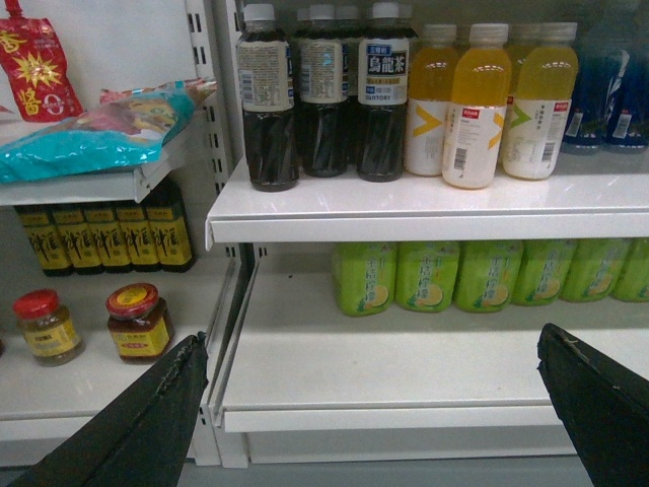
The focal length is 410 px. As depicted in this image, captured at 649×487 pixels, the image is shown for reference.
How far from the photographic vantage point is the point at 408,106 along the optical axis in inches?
20.85

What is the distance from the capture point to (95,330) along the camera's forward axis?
68.4 centimetres

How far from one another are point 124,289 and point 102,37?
41.9cm

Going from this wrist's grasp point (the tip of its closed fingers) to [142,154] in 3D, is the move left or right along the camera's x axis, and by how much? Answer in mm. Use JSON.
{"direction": "left", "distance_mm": 197}

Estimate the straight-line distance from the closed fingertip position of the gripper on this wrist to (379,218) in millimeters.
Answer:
373

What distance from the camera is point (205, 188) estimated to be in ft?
2.654

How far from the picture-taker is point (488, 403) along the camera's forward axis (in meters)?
0.566

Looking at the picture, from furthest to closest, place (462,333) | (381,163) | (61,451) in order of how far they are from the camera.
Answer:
(462,333) > (381,163) > (61,451)

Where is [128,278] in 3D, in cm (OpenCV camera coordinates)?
(-40.8, 5.6, 81.7)

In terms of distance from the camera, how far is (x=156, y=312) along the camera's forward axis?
0.599 m

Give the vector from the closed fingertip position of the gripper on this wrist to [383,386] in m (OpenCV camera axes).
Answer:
(0.066, 0.173, 0.489)

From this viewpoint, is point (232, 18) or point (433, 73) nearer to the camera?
point (433, 73)

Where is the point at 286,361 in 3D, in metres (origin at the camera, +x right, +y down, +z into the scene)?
(-0.071, 0.172, 0.631)

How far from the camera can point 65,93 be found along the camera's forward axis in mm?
666

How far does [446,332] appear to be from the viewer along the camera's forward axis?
2.211 ft

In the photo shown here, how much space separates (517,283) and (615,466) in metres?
0.678

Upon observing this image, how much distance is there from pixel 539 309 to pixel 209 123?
0.674 metres

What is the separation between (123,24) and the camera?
2.185 feet

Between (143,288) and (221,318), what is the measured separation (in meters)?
0.158

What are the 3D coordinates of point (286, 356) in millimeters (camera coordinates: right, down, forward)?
(-72, 166, 641)

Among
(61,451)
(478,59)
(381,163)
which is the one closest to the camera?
(61,451)

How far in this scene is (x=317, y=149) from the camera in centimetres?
55.0

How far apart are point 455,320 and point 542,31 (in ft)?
1.434

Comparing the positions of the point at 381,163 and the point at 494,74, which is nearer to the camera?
the point at 494,74

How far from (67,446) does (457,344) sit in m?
0.643

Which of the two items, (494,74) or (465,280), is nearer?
(494,74)

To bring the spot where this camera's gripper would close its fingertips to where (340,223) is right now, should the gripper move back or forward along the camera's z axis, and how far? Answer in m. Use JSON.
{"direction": "forward", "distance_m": 0.368}
